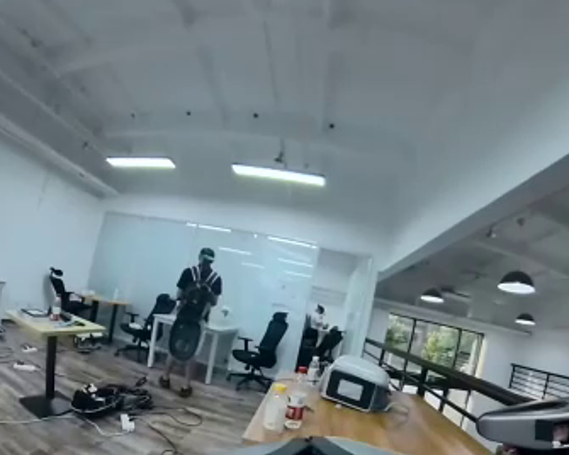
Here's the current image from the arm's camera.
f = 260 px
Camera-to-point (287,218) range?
approx. 4.64 m
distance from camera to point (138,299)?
approx. 4.37 m
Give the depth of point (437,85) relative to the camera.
approx. 2.59 m
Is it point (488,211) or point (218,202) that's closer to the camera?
point (488,211)
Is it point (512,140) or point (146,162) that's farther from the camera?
point (146,162)
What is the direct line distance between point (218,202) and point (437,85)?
approx. 3.85 m
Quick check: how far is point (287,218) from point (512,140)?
approx. 3.58 m
